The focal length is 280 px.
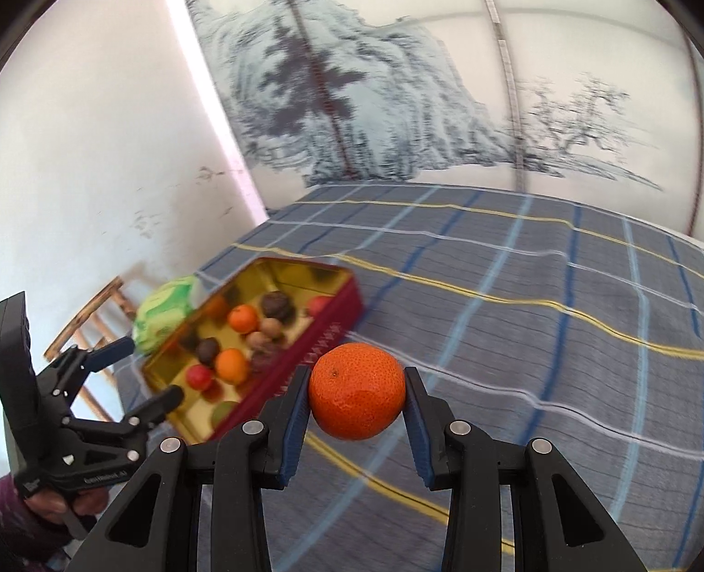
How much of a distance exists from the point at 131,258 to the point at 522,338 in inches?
45.98

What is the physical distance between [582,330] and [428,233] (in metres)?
0.274

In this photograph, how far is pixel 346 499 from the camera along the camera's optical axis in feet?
0.529

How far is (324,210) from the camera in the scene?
627mm

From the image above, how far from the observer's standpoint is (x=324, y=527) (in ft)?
0.474

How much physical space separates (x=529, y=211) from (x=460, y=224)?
5.51 inches

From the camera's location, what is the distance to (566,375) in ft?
0.596

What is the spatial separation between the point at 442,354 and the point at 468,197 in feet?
1.276

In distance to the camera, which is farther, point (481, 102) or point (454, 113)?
point (454, 113)

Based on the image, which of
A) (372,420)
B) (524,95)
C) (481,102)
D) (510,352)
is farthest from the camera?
(481,102)

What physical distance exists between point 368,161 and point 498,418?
2.487 feet

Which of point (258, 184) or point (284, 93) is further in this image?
point (258, 184)

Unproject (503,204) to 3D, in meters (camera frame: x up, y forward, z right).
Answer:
(0.155, 0.455, 0.279)

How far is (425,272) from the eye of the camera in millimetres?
347

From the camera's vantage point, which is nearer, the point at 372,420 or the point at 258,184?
the point at 372,420

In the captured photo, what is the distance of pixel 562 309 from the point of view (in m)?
0.230

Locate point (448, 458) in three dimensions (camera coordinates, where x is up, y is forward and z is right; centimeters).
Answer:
(-4.7, 6.3, 2.6)

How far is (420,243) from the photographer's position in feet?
1.339

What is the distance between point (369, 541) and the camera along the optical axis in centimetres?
12.9

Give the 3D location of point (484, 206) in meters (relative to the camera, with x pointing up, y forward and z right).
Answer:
(0.147, 0.462, 0.241)

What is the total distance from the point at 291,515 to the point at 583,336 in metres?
0.302

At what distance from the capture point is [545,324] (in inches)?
8.92

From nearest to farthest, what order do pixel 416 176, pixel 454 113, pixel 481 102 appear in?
pixel 481 102
pixel 454 113
pixel 416 176
